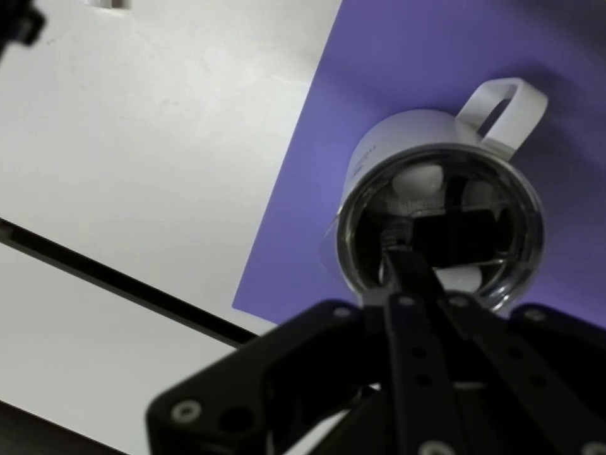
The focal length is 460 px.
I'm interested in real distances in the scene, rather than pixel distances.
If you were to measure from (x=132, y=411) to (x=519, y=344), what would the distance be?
0.370m

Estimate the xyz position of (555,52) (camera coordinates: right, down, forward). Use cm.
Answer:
(13.3, -9.2, 24.0)

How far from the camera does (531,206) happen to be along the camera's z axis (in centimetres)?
17.6

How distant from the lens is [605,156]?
256 millimetres

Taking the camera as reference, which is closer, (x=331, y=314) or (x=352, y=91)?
(x=331, y=314)

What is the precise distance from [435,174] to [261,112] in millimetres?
131

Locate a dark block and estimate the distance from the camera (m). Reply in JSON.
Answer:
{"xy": [457, 236], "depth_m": 0.191}

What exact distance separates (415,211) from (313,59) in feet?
0.390

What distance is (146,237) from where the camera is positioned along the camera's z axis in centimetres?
32.4

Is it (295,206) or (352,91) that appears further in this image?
(295,206)

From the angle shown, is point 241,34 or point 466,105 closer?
point 466,105

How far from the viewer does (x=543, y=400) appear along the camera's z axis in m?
0.081

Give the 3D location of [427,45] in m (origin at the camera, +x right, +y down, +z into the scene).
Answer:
(0.067, -0.099, 0.248)

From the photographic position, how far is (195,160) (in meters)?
0.297

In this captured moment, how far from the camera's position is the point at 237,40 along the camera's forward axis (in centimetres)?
26.4

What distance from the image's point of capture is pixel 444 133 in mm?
190

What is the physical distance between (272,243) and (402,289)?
0.596 feet

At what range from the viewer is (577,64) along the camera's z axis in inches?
9.46
